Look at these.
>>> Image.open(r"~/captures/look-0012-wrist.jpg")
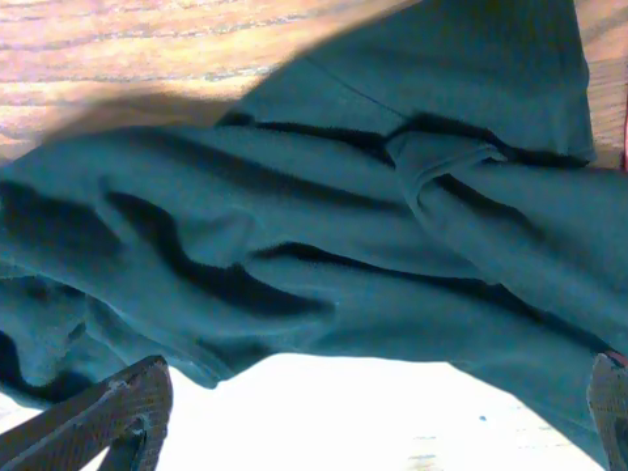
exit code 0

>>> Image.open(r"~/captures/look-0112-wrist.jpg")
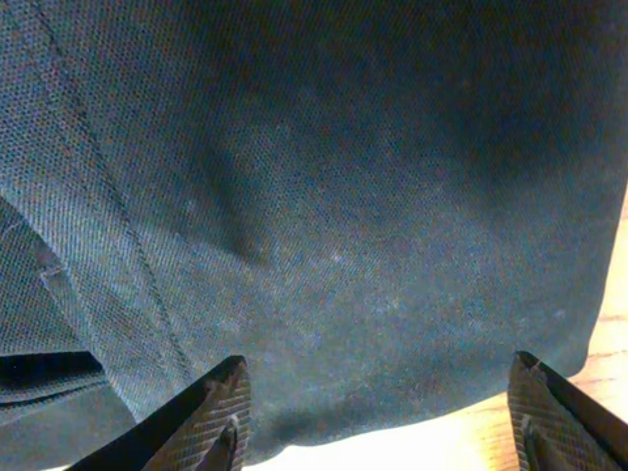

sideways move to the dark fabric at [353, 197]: left by 0.7 cm
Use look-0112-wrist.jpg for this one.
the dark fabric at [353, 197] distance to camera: 13.2 cm
